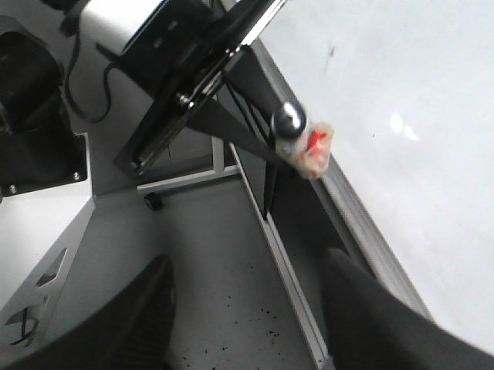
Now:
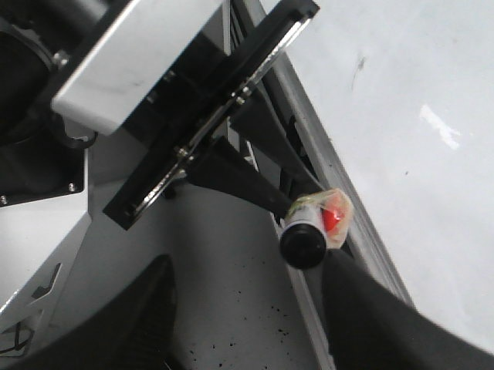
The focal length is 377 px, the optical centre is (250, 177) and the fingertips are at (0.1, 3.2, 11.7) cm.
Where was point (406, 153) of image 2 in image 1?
[372, 119]
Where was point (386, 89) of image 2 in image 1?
[353, 70]
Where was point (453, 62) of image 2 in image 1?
[405, 43]
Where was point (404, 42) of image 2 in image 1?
[365, 31]
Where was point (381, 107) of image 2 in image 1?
[350, 85]
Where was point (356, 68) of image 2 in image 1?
[328, 56]
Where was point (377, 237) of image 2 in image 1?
[352, 191]
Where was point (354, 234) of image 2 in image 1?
[333, 192]
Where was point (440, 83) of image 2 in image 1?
[396, 60]
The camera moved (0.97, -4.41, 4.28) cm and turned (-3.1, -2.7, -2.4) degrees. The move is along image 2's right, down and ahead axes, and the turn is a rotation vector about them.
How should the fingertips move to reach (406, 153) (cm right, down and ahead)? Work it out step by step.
Match in image 1: (372, 119)
Lens distortion: small
Corrected for the turn = (372, 119) rotated by (3.1, 2.7, 2.4) degrees = (396, 102)
Shift in y = 102 - 153 = -51 px
Pixels from centre = 102 - 177 = -75 px
Depth = (focal length * move down - pixels from centre * move ahead) / shift = (377 * (-4.41) - (-75) * 4.28) / (-51) = (-1662.57 - (-321)) / (-51) = -1341.57 / (-51) = 26.3 cm
Right of the camera = (x - centre x) * depth / focal length = (406 - 250) * 26.3 / 377 = 10.9 cm
Down from the camera = (y - centre y) * depth / focal length = (153 - 177) * 26.3 / 377 = -1.7 cm
From the fingertips = (right, down, depth) - fingertips = (10.9, -1.7, 26.3) - (0.1, 3.2, 11.7) = (10.8, -4.9, 14.6) cm
Between the fingers? no
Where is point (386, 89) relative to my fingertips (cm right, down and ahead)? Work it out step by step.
Match in image 1: (353, 70)
Lens distortion: small
Corrected for the turn = (353, 70) rotated by (3.1, 2.7, 2.4) degrees = (379, 51)
Shift in y = 51 - 89 = -38 px
Pixels from centre = 51 - 177 = -126 px
Depth = (focal length * move down - pixels from centre * move ahead) / shift = (377 * (-4.41) - (-126) * 4.28) / (-38) = (-1662.57 - (-539.28)) / (-38) = -1123.29 / (-38) = 29.6 cm
Right of the camera = (x - centre x) * depth / focal length = (386 - 250) * 29.6 / 377 = 10.7 cm
Down from the camera = (y - centre y) * depth / focal length = (89 - 177) * 29.6 / 377 = -6.9 cm
From the fingertips = (right, down, depth) - fingertips = (10.7, -6.9, 29.6) - (0.1, 3.2, 11.7) = (10.6, -10.1, 17.9) cm
Between the fingers? no
